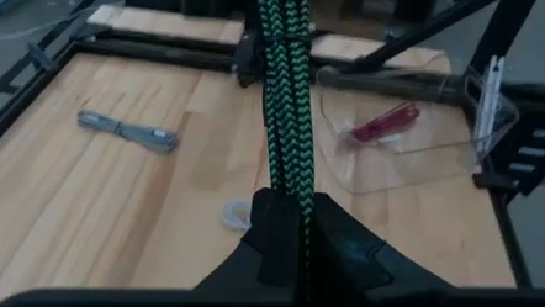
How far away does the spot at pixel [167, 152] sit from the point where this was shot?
590 mm
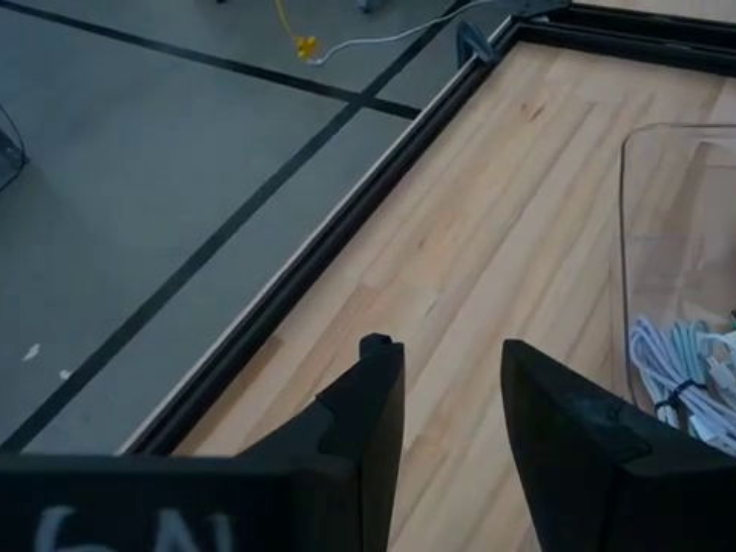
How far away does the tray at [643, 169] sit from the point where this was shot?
453 mm
